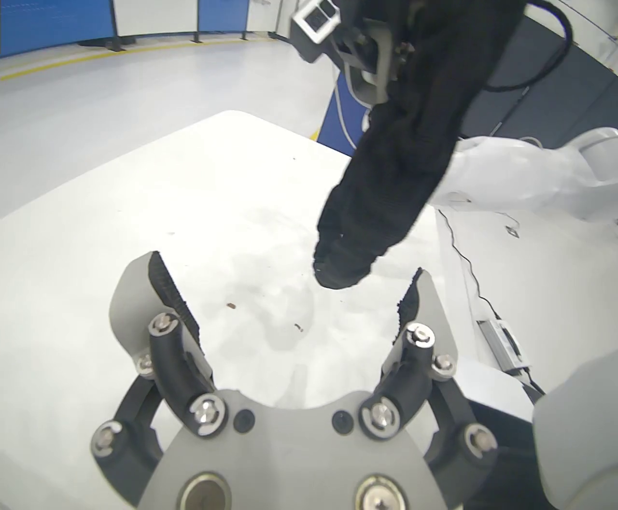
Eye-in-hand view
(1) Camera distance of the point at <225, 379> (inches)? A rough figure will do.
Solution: 9 inches.
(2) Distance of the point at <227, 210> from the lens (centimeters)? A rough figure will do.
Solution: 37 centimeters.
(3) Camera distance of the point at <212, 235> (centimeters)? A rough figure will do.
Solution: 32 centimeters.
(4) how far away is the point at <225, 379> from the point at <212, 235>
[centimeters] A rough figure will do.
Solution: 19 centimeters.
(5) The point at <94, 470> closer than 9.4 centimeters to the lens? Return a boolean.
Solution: False
